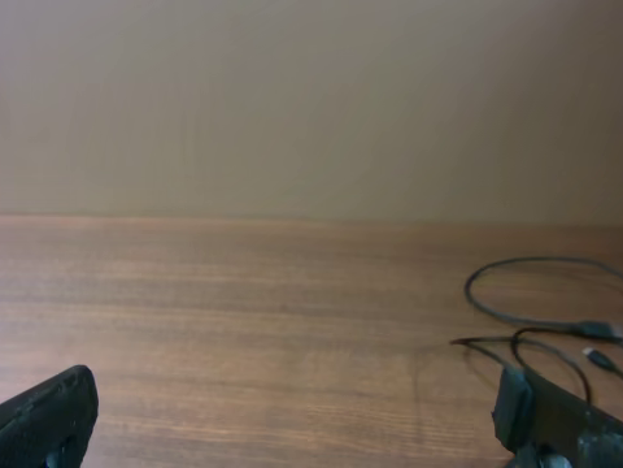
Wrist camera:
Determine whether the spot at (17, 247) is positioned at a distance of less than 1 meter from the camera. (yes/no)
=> yes
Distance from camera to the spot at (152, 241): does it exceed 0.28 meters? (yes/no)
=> yes
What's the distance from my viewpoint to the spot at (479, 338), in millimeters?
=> 389 millimeters
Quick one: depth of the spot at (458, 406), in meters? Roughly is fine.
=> 0.32 meters
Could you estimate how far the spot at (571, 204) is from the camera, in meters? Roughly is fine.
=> 0.61 meters
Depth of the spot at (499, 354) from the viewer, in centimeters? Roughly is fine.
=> 37 centimeters
